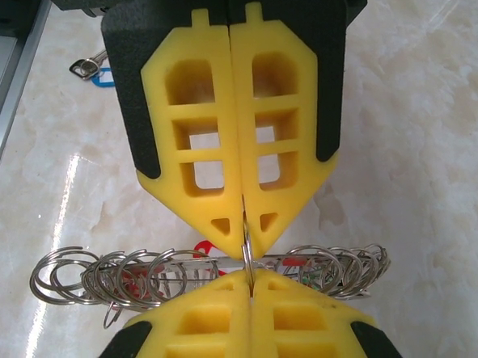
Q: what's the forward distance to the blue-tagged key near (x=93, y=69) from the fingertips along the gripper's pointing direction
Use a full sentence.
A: To be level with the blue-tagged key near (x=93, y=69), the gripper must still advance 24.4 cm.
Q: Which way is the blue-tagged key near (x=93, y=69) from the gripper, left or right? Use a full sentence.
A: With the gripper as reference, the blue-tagged key near (x=93, y=69) sits to the left.
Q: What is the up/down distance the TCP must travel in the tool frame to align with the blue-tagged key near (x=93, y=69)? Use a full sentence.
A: Aligning the fingers with the blue-tagged key near (x=93, y=69), as seen in the wrist camera, takes a vertical move of 2.6 cm up.
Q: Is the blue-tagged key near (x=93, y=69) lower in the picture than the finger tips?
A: No.
